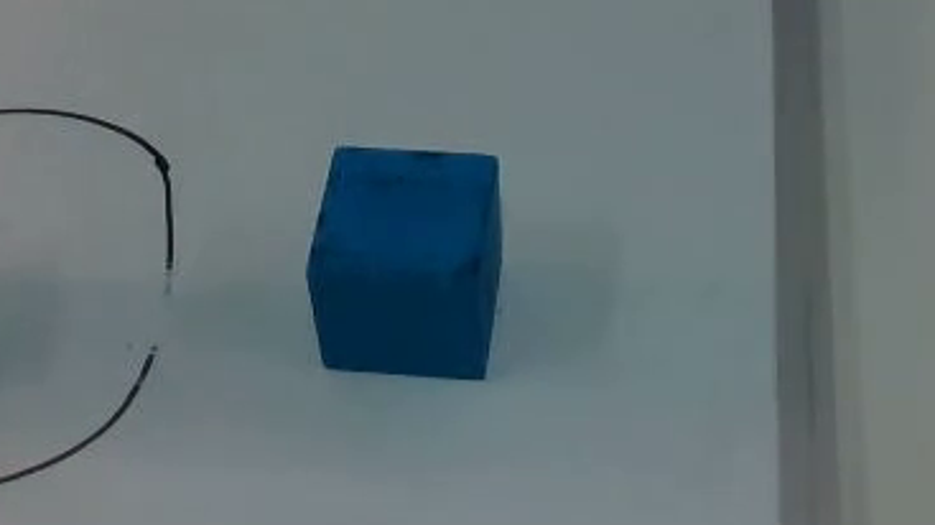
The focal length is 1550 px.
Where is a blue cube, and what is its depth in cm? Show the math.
Pixel: (411, 225)
Endpoints: (397, 374), (412, 150)
Apparent span = √((412 - 397)² + (374 - 150)²) = 225 px
Actual span ≈ 6.8 cm
Depth = focal length · actual span / apparent span = 1550 · 6.8 / 225 = 46.8 cm
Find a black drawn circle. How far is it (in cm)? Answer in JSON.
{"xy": [8, 110], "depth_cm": 55.7}
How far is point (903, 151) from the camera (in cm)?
53.1
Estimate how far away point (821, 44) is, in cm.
56.6
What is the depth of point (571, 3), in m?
0.583
